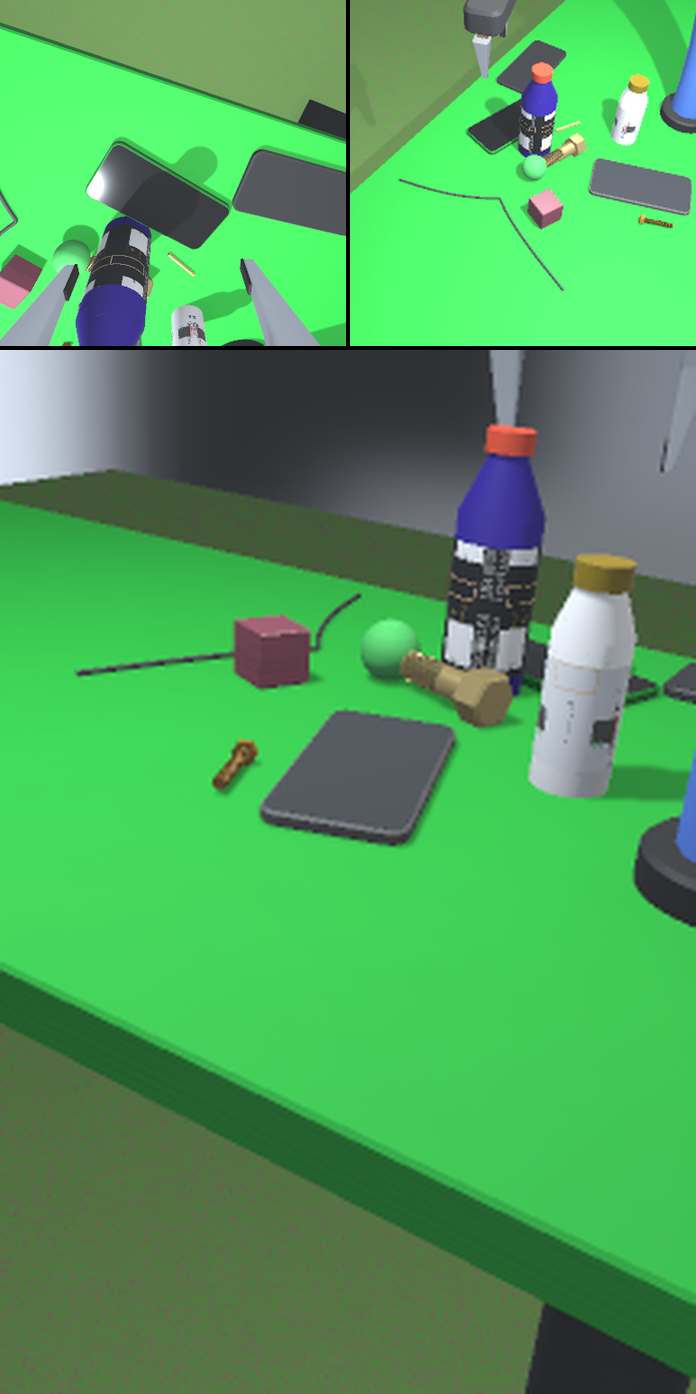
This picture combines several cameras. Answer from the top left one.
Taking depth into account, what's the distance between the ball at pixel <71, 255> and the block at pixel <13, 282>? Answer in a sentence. The direct distance between the ball at pixel <71, 255> and the block at pixel <13, 282> works out to 0.075 m.
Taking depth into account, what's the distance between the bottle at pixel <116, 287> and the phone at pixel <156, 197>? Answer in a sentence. The direct distance between the bottle at pixel <116, 287> and the phone at pixel <156, 197> works out to 0.102 m.
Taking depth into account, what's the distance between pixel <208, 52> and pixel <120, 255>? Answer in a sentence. The direct distance between pixel <208, 52> and pixel <120, 255> works out to 1.017 m.
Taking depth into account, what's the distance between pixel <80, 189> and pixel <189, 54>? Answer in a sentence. The direct distance between pixel <80, 189> and pixel <189, 54> works out to 0.945 m.
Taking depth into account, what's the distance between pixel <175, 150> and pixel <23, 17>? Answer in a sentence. The direct distance between pixel <175, 150> and pixel <23, 17> works out to 1.073 m.
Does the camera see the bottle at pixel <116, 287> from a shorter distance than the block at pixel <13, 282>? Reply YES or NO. YES
